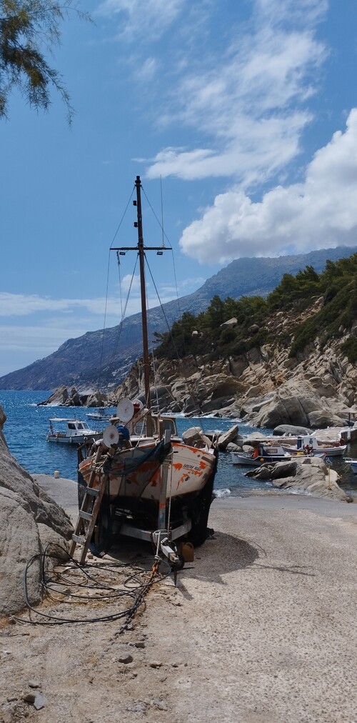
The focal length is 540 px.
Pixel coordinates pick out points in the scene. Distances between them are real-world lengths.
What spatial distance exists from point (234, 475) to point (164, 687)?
2586cm

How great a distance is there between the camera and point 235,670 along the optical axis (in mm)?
5535

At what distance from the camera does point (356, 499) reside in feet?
75.3

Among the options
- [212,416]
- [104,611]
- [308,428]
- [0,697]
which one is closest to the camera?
[0,697]

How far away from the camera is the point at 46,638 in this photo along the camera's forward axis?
6.04 meters

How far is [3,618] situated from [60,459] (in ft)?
115

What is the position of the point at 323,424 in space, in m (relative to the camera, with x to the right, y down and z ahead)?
(14.29, 6.18, 53.78)

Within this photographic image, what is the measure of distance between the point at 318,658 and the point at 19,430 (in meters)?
67.0

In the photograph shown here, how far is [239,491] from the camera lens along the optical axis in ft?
82.1

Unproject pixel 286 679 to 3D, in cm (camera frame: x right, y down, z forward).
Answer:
(106, 313, 535)

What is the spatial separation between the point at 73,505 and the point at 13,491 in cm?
938

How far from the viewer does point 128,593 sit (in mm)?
7766

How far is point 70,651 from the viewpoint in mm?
5781

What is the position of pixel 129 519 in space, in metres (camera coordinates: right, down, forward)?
(-1.00, 3.23, 11.16)

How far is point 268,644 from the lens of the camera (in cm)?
623

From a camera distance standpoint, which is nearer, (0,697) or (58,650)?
(0,697)

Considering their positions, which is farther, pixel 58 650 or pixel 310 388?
pixel 310 388

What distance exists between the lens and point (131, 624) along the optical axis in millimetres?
6578

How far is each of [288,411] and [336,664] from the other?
5165 centimetres

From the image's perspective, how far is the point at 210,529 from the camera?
501 inches

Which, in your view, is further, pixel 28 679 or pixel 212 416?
pixel 212 416

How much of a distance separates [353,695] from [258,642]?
4.58ft

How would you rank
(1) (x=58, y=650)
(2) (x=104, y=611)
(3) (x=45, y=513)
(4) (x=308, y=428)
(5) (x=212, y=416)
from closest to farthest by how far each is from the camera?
(1) (x=58, y=650) < (2) (x=104, y=611) < (3) (x=45, y=513) < (4) (x=308, y=428) < (5) (x=212, y=416)
